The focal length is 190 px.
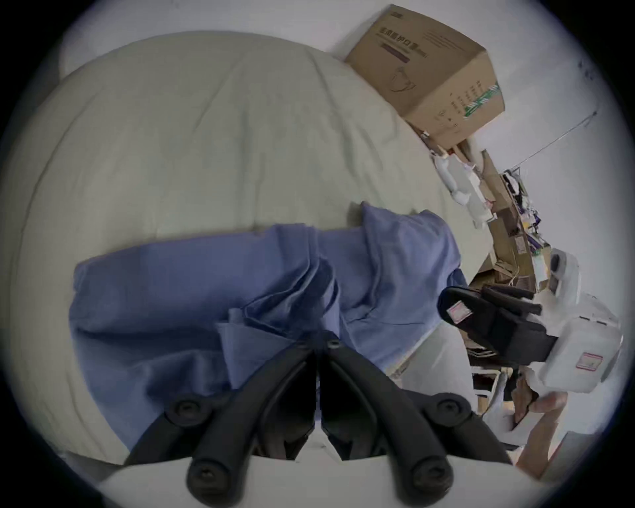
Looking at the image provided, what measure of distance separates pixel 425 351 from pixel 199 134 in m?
0.413

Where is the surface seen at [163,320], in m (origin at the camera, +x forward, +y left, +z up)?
(0.094, 0.104, -0.044)

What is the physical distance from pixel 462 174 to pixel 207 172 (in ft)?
2.691

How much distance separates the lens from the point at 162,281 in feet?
0.326

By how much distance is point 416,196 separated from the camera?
0.320 m

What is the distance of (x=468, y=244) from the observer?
419mm

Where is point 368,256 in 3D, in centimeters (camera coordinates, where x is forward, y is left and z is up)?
(17.4, -4.8, -0.2)

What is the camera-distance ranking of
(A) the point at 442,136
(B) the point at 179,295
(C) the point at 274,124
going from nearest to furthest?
(B) the point at 179,295, (C) the point at 274,124, (A) the point at 442,136

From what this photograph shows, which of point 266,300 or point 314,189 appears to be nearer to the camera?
point 266,300

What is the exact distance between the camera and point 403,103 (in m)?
0.528

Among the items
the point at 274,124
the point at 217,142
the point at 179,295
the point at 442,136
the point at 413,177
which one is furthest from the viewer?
the point at 442,136

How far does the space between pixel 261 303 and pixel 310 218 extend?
0.317 ft

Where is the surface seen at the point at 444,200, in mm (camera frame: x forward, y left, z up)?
(417, -338, 145)

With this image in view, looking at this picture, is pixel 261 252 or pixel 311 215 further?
pixel 311 215

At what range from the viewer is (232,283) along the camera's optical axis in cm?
12.2

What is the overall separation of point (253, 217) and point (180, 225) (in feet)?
0.211

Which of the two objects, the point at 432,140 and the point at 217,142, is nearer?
the point at 217,142

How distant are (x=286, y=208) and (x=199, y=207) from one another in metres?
0.081

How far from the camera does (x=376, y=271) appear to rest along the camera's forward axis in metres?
0.168

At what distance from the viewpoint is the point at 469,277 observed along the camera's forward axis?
360 millimetres

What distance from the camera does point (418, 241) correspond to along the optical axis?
0.196m

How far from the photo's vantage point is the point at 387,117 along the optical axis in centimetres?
44.0

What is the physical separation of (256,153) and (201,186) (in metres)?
0.072
